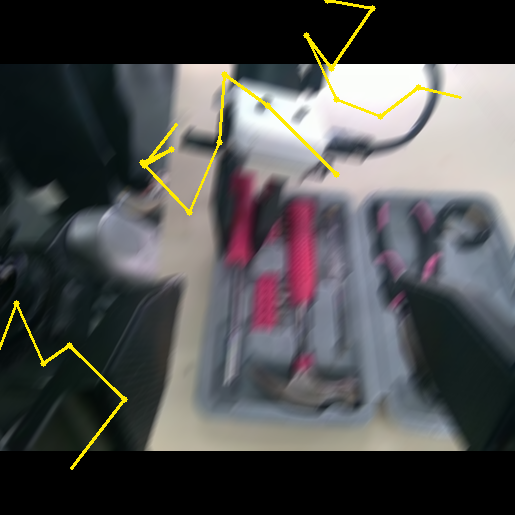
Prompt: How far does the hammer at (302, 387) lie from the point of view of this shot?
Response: ~0.211 meters

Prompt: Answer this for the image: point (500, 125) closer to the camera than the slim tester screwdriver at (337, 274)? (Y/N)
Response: N

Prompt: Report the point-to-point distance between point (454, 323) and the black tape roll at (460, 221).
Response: ~0.260 meters

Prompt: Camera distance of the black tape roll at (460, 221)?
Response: ~0.283 meters

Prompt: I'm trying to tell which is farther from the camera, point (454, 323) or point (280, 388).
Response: Point (280, 388)

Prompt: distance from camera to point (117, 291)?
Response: ~0.408 meters

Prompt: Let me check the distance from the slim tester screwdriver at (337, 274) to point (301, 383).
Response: ~0.089 meters

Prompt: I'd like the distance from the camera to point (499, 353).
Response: ~0.058 meters

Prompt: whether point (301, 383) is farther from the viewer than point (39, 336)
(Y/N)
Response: N

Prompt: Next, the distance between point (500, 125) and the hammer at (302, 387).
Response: ~0.384 meters

